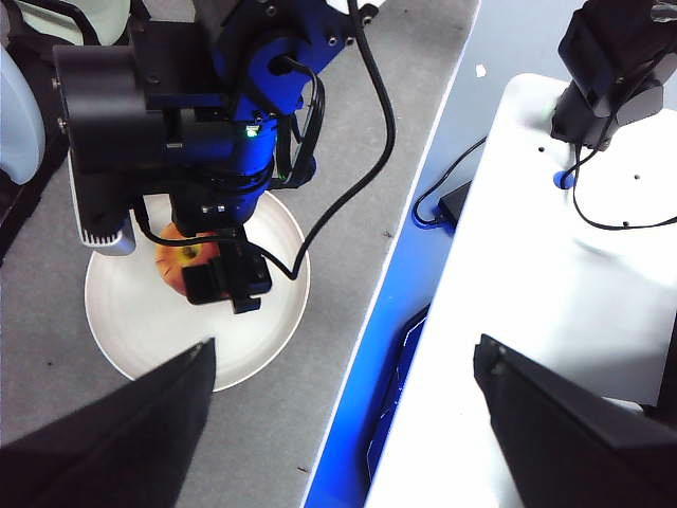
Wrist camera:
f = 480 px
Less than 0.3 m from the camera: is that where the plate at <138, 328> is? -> No
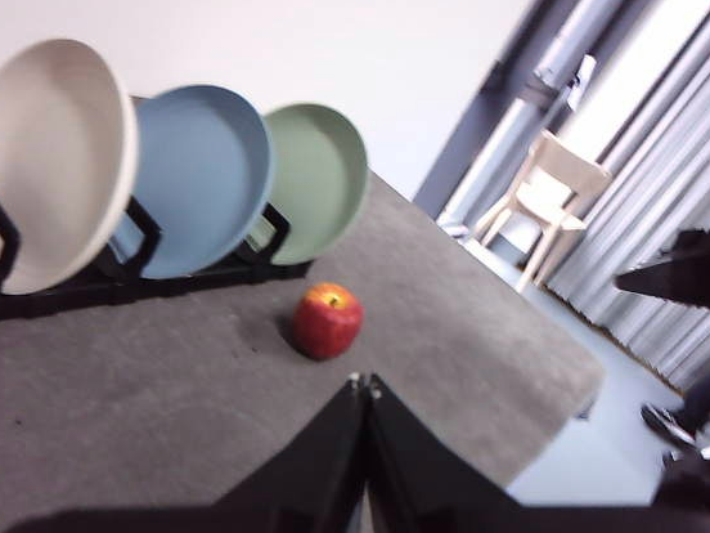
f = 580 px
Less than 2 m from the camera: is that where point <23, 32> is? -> Yes
